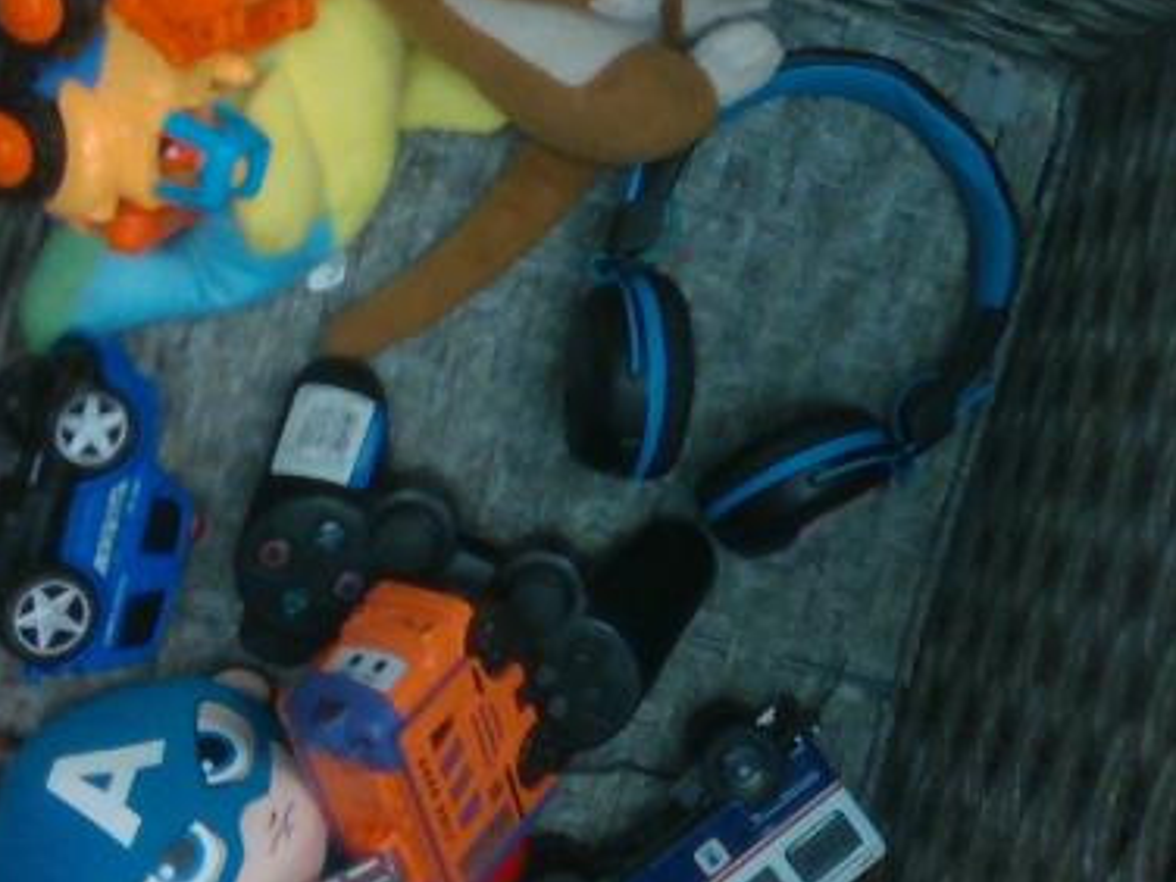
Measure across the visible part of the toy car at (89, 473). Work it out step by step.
Actual size ≈ 9.1 cm
Opposite edges: (25, 671), (127, 359)
Apparent size = √((127 - 25)² + (671 - 359)²) = 328 px
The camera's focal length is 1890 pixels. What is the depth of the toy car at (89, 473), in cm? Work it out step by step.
Depth = focal length · actual size / apparent size = 1890 · 9.1 / 328 = 52.4 cm
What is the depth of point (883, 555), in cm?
64.1
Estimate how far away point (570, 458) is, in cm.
61.5
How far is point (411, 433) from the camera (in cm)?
60.3
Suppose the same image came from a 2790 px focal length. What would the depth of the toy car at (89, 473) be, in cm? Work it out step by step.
Depth = focal length · actual size / apparent size = 2790 · 9.1 / 328 = 77.4 cm
